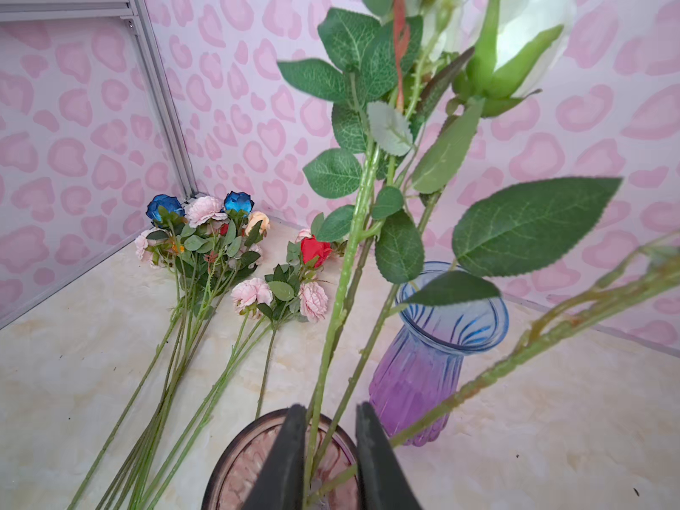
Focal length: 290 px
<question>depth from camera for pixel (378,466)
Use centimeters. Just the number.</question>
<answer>6.6</answer>
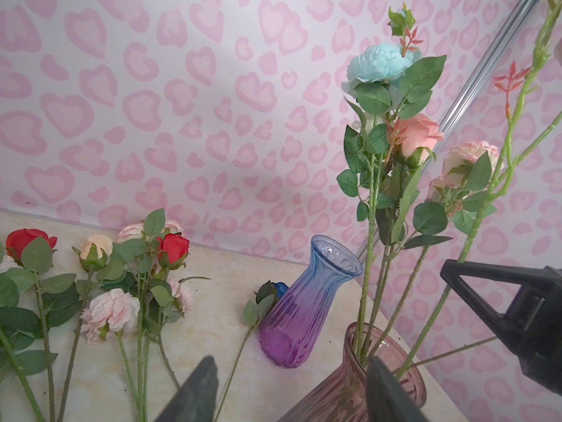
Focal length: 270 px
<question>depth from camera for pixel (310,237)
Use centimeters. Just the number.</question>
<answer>88.3</answer>
